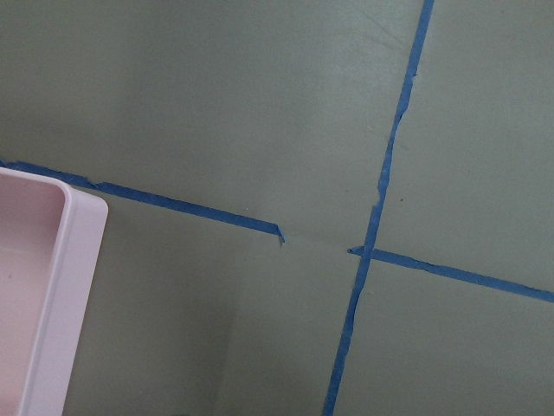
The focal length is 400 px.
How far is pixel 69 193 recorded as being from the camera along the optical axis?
27.0cm

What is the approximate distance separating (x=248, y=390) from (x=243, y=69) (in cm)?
30.4

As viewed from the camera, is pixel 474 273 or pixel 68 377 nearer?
pixel 68 377

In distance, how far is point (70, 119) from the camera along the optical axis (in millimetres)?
372

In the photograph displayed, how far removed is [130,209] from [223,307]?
127 millimetres

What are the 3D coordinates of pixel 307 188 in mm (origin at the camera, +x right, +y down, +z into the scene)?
(28, -17, 384)

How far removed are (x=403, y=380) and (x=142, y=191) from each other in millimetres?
307

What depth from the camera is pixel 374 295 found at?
1.266 ft

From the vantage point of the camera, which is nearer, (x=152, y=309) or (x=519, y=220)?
(x=152, y=309)

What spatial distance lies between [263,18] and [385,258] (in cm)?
26.0

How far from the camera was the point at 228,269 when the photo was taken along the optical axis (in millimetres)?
378

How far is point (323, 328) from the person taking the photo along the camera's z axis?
382mm

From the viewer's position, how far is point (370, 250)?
38.7 centimetres

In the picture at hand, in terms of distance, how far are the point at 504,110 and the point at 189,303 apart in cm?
36.2

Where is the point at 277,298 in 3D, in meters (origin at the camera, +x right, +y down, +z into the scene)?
(-0.001, 0.087, 0.380)

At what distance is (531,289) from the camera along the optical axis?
0.396 metres

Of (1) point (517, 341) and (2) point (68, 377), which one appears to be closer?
(2) point (68, 377)

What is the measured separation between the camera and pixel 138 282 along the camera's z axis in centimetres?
37.2

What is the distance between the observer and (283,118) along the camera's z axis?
1.262 ft

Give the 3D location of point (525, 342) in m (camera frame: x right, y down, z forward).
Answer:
(0.244, 0.134, 0.394)

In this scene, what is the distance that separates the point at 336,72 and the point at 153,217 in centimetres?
22.3
